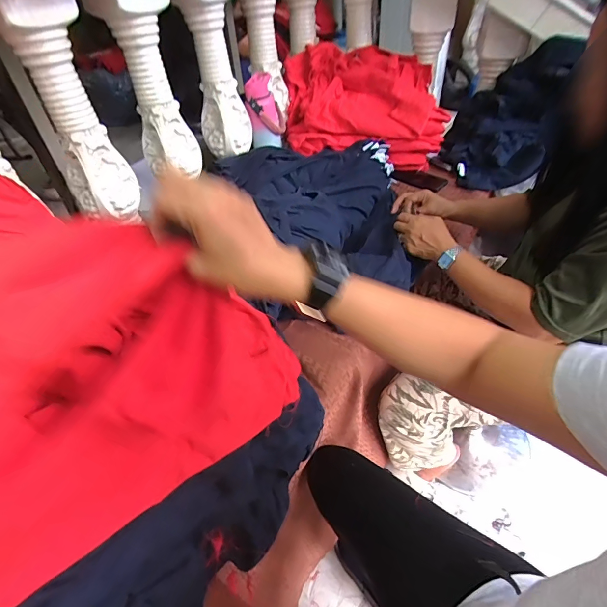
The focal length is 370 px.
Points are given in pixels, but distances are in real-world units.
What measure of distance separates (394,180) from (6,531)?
1.057 m

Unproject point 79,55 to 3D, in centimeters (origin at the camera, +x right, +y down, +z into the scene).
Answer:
(-129.2, -142.8, 214.4)

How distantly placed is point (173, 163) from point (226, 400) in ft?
2.522

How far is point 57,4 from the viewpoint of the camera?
2.111 ft

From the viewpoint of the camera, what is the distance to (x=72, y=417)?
28.7 cm

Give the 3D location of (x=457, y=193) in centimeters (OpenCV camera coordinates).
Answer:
(42.2, -30.1, 102.0)

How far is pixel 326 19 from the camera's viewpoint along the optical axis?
2026mm

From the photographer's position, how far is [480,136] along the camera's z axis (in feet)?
3.668

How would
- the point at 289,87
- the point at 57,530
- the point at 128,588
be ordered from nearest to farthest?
1. the point at 57,530
2. the point at 128,588
3. the point at 289,87

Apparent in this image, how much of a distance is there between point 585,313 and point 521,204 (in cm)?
40.0

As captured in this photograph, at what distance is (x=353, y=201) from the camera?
890 millimetres

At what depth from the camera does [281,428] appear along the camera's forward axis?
42.9 centimetres

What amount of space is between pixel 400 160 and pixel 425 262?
1.536 feet

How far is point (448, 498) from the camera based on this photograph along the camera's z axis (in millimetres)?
1070

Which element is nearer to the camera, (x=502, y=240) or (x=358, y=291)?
(x=358, y=291)

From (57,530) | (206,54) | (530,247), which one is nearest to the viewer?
(57,530)

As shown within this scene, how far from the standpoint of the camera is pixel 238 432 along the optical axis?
0.363m

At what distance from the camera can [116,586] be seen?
0.961 ft

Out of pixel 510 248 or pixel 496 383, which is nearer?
pixel 496 383

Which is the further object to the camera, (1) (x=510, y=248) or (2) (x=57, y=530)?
(1) (x=510, y=248)

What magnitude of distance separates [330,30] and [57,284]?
240.3 cm

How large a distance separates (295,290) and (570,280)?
1.638ft

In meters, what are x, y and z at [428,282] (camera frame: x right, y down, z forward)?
(0.361, -0.060, 1.070)
